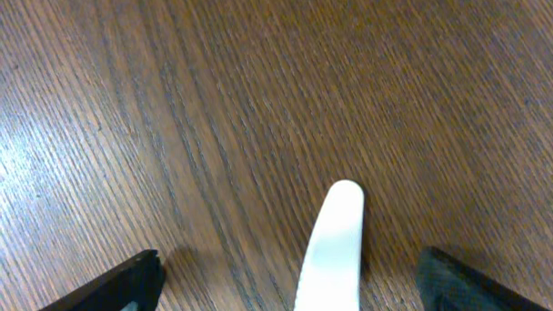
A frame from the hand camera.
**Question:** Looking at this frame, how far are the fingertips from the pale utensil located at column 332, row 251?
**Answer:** 1.5 cm

